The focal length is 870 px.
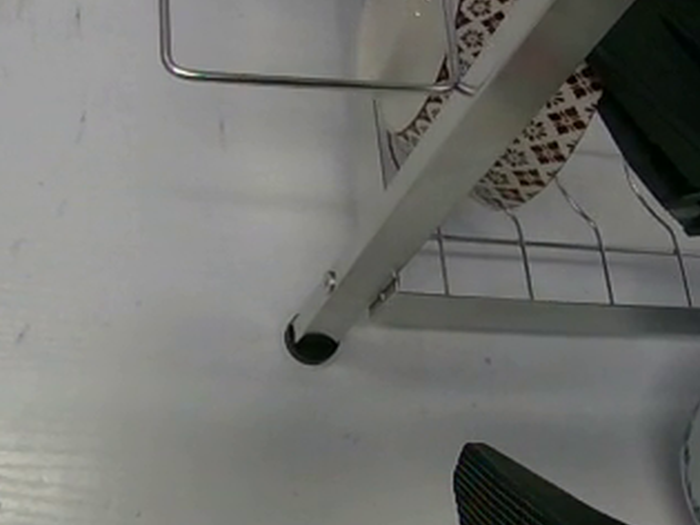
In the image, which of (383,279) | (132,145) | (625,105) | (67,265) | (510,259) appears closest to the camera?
(625,105)

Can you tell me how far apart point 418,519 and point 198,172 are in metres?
0.18

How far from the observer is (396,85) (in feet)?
1.06

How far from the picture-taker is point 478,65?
8.35 inches

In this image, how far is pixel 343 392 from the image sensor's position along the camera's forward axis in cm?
37.5

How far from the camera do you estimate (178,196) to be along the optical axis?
0.39 metres

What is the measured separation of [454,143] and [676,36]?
0.09 meters

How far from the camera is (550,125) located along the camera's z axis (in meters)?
0.29

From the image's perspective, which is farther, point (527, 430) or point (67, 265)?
point (527, 430)

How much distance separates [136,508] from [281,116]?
0.20 m

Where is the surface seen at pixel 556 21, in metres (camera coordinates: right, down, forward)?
(0.041, -0.049, 0.190)

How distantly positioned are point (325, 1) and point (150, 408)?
23.1 centimetres

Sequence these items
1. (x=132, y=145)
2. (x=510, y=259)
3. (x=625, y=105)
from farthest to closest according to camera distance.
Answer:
(x=510, y=259)
(x=132, y=145)
(x=625, y=105)

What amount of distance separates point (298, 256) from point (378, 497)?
0.11 meters

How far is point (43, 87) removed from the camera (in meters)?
0.39

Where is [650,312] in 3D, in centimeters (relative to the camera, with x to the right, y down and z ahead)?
(13.0, 2.3, 39.7)

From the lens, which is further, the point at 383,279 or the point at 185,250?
the point at 185,250

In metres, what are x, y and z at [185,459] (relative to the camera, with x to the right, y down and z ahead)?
(-0.067, 0.080, 0.343)

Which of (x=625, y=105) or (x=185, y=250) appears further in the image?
(x=185, y=250)

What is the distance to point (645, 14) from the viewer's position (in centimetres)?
27.4

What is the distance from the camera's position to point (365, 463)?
1.199 feet

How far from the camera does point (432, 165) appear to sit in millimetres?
240

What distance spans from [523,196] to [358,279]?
0.209ft
